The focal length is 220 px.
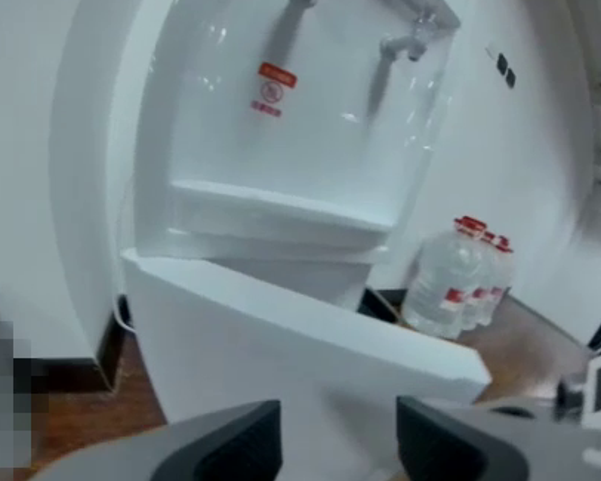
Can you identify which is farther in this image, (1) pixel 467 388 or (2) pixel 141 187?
(2) pixel 141 187

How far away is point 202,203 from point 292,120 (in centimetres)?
11.0

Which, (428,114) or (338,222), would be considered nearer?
(338,222)

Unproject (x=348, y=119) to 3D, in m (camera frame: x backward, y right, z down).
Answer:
(-0.219, 0.046, -0.125)

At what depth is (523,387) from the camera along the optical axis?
19.88 inches

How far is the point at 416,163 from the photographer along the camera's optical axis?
0.245 meters

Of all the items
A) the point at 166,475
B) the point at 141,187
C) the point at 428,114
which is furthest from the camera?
the point at 428,114

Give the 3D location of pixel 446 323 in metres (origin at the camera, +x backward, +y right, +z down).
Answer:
(-0.726, 0.578, 0.310)

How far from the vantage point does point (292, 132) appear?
0.204 m

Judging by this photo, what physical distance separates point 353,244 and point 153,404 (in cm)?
48.3

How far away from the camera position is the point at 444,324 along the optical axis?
728mm

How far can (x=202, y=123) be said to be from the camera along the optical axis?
162 mm

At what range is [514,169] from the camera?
3.286 ft

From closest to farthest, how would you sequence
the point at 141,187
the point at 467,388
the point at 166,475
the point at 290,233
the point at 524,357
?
the point at 166,475, the point at 467,388, the point at 141,187, the point at 290,233, the point at 524,357

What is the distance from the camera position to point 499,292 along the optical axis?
936 mm

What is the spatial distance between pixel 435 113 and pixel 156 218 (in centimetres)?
30.4

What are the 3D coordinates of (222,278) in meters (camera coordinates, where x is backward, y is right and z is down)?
(-0.156, -0.056, 0.026)

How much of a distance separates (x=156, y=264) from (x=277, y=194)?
114 millimetres

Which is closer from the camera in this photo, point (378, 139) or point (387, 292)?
point (378, 139)

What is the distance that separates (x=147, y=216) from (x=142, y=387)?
1.436 ft

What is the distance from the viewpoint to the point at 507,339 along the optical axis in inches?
32.81

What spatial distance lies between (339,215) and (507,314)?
1.829 metres

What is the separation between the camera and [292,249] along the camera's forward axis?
20.6 centimetres
